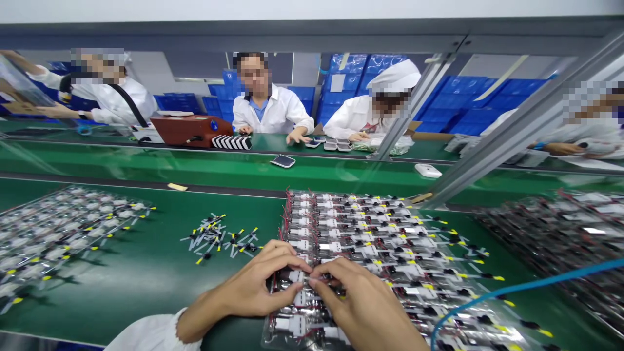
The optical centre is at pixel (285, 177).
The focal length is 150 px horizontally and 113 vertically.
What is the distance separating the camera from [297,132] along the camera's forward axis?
84.4 cm

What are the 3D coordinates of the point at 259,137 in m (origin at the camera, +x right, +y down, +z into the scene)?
(-0.205, -0.414, 1.193)

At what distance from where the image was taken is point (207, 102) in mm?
3352

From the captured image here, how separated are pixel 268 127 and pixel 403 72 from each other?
0.78 meters

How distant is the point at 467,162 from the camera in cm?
32.6

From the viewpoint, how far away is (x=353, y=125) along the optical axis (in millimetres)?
1002

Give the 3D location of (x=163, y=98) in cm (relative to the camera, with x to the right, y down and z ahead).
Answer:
(-271.4, -231.6, 339.1)

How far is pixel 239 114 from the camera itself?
3.675 feet

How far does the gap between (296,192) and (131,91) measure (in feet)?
4.31

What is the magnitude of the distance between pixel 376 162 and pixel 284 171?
17.76 inches

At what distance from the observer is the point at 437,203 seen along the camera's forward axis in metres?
0.42

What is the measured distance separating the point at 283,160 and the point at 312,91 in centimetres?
317.1

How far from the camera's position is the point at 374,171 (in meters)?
0.76

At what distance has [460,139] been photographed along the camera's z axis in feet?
2.60

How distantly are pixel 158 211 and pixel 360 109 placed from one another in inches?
46.06

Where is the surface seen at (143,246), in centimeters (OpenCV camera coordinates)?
(-30.3, 19.4, 32.7)

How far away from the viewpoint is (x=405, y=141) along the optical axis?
773mm
